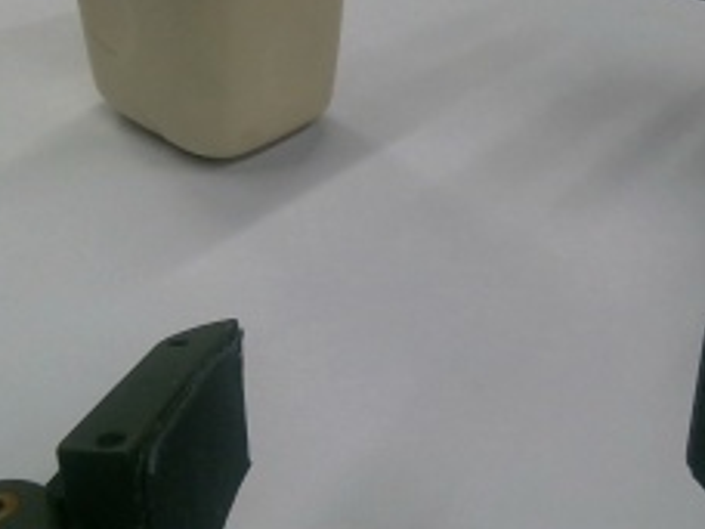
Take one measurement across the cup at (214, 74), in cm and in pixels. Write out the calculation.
Actual span ~ 9.5 cm
Opposite edges: (94, 74), (332, 74)
Span in the image = 332 - 94 = 238 px
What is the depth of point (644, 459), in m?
0.20
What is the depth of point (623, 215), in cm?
29.4
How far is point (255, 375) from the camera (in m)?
0.20
